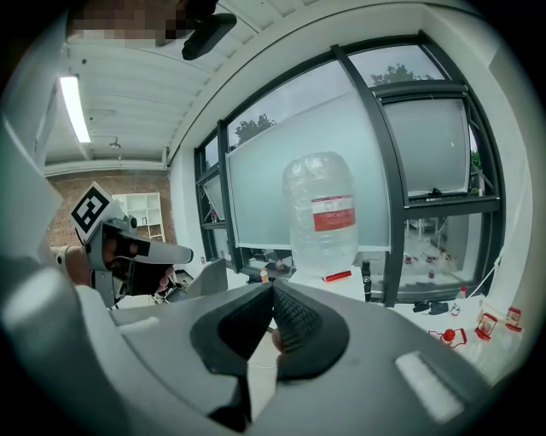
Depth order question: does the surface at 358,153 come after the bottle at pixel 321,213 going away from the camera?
yes
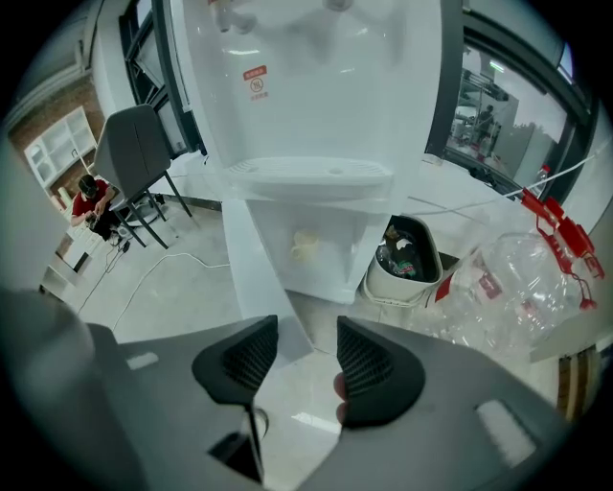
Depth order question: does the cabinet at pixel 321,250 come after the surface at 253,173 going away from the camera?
yes
